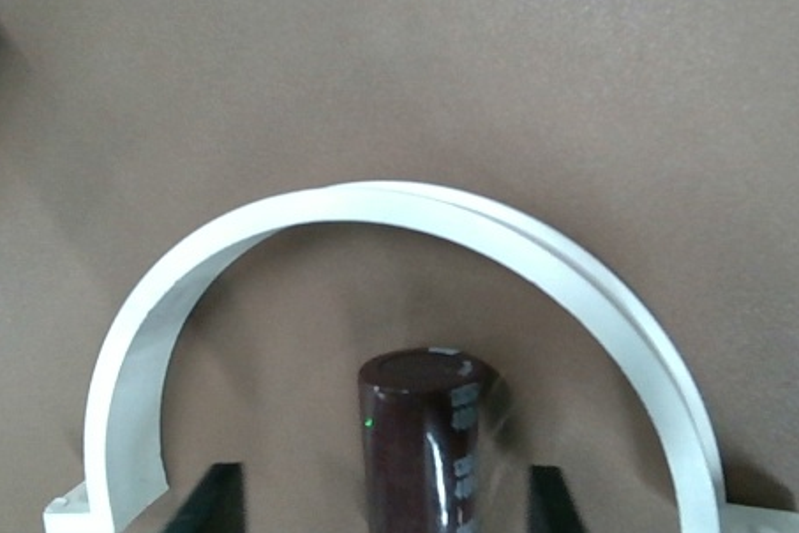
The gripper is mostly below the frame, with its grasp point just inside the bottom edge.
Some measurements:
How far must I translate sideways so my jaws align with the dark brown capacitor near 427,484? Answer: right: 1.0 centimeters
